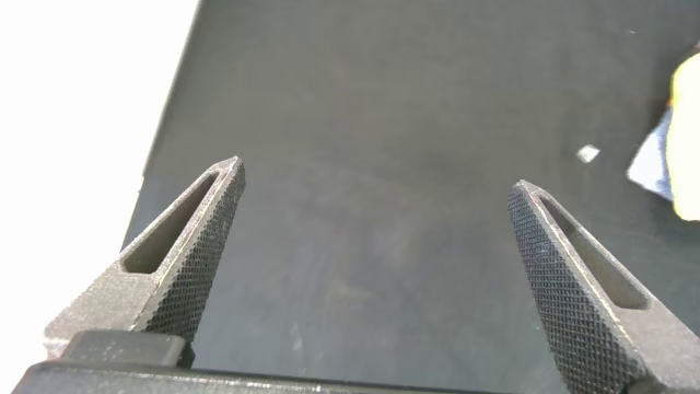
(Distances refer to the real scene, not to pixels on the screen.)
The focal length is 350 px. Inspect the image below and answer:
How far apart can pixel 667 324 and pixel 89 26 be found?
448mm

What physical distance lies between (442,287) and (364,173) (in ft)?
0.473

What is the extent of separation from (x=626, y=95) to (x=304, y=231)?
1.276ft

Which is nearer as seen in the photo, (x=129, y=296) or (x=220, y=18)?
(x=129, y=296)

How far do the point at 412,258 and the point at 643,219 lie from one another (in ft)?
0.782

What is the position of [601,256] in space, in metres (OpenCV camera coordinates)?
(0.063, 0.015, 0.086)

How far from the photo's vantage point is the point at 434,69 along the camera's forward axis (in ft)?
1.376

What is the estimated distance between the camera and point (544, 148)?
0.384 metres

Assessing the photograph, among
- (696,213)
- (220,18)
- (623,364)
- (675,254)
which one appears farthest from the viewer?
(220,18)

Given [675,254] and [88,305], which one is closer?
[88,305]

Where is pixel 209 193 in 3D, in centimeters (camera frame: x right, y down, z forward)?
(-3.9, -0.1, 10.2)

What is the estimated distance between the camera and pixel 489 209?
37.2 cm

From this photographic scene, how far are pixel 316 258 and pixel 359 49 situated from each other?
0.848ft

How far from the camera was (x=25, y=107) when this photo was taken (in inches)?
11.80

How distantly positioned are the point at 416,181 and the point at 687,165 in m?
0.240

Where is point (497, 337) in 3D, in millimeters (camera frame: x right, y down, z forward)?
(149, 137, 340)

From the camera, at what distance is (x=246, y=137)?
0.414 metres

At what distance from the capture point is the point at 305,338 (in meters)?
0.354

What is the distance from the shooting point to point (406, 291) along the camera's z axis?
357 millimetres

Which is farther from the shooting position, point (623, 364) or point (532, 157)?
point (532, 157)

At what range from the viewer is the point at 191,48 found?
1.493 feet

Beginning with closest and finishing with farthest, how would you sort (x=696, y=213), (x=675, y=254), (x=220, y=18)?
(x=696, y=213)
(x=675, y=254)
(x=220, y=18)

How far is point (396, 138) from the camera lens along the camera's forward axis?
0.400 metres
